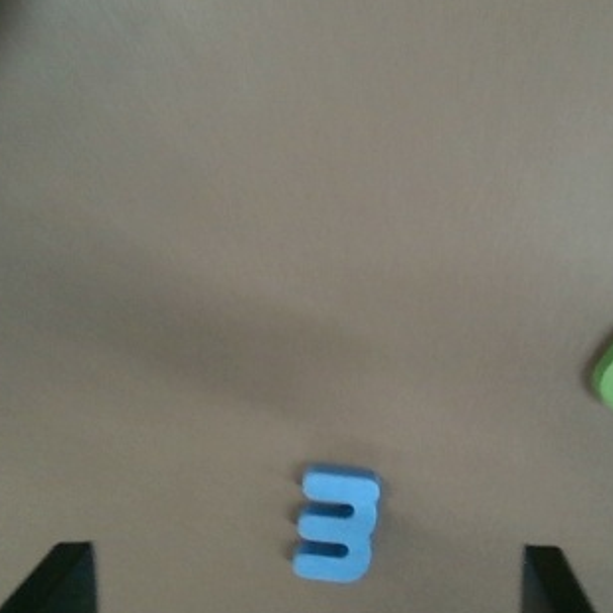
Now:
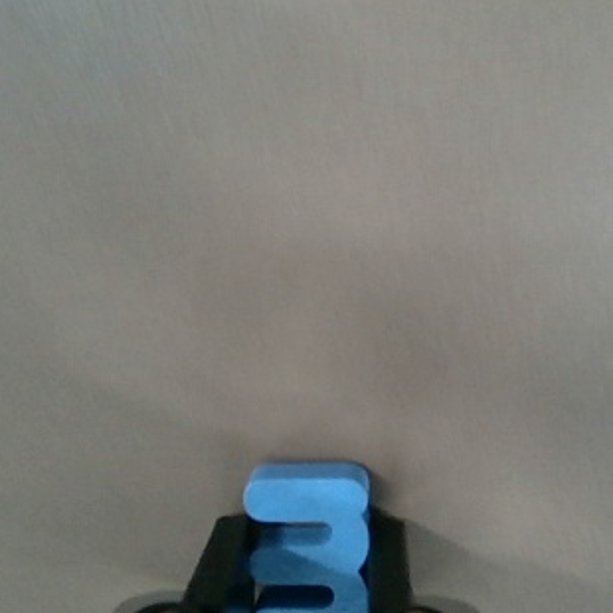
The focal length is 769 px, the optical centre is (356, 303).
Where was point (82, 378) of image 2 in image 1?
[195, 377]
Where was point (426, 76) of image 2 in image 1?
[425, 196]
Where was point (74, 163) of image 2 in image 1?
[199, 240]
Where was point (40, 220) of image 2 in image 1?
[175, 275]
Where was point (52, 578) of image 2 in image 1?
[165, 509]
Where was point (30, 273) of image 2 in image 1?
[165, 309]
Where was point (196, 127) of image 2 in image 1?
[280, 221]
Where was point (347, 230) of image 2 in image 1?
[372, 288]
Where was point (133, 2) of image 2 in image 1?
[244, 143]
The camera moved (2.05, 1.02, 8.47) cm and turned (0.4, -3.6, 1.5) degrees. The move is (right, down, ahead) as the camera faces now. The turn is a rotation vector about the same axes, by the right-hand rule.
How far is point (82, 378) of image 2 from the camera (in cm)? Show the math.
In image 1: (195, 377)
Lens distortion: small
Without the rotation = (195, 377) rotated by (-0.4, 3.6, -1.5) degrees = (247, 385)
Disparity in x = 247 - 82 = 165 px
Pixels from centre = 247 - 356 = -109 px
Depth = (focal length * move right - pixels from centre * move ahead) / disparity = (769 * 2.05 - (-109) * 8.47) / 165 = (1576.45 - (-923.23)) / 165 = 2499.68 / 165 = 15.1 cm
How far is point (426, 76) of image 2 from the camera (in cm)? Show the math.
In image 1: (425, 196)
Lens distortion: small
Without the rotation = (425, 196) rotated by (-0.4, 3.6, -1.5) degrees = (471, 198)
Disparity in y = 198 - 76 = 122 px
Pixels from centre = 198 - 303 = -105 px
Depth = (focal length * move down - pixels from centre * move ahead) / disparity = (769 * 1.02 - (-105) * 8.47) / 122 = (784.38 - (-889.35)) / 122 = 1673.73 / 122 = 13.7 cm
